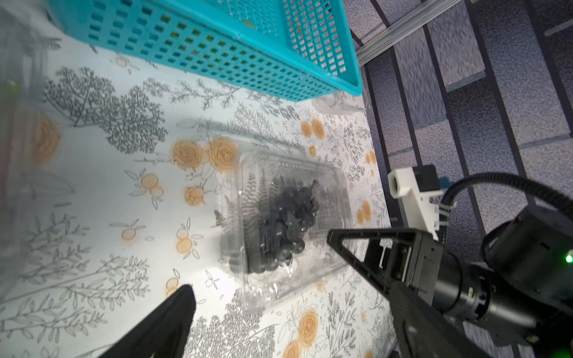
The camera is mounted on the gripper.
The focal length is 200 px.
To face the teal basket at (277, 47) head-on, the hand should translate 1 cm left and 10 cm up.
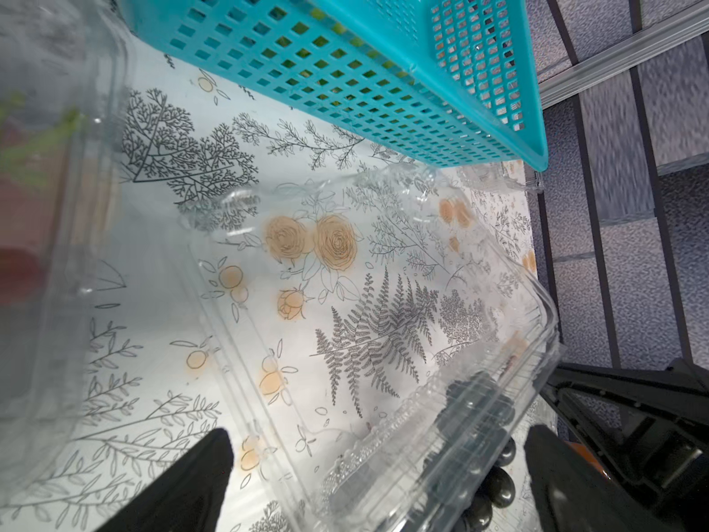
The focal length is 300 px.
To face the teal basket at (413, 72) head-on, the hand should translate 2 cm right and 10 cm up.
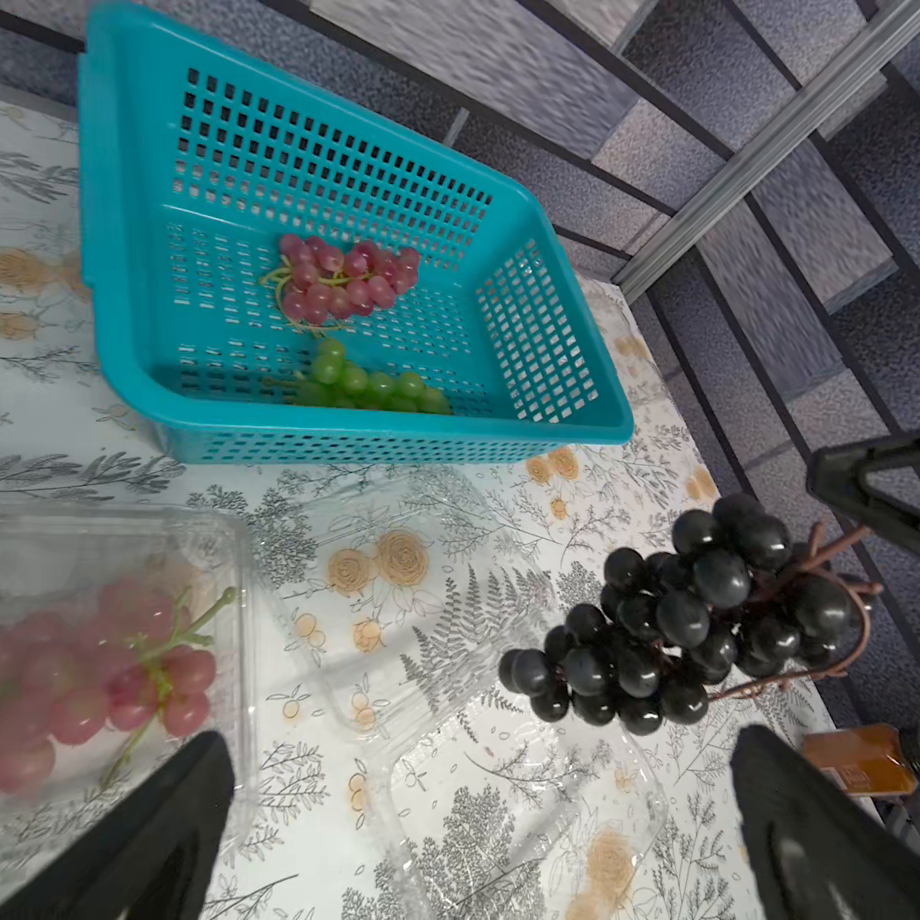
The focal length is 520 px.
To face the teal basket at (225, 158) head-on, the hand should translate 18 cm left and 10 cm up.
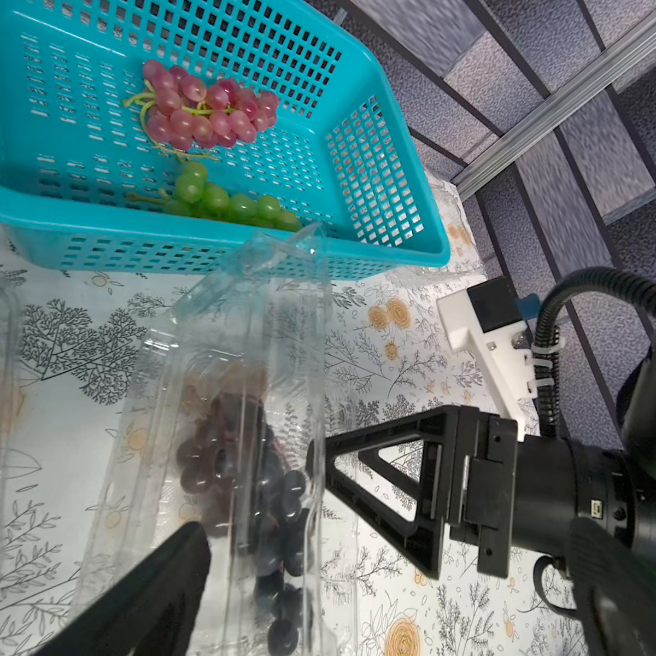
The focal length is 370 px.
To face the teal basket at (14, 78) head-on, the hand should translate 25 cm left and 12 cm up.
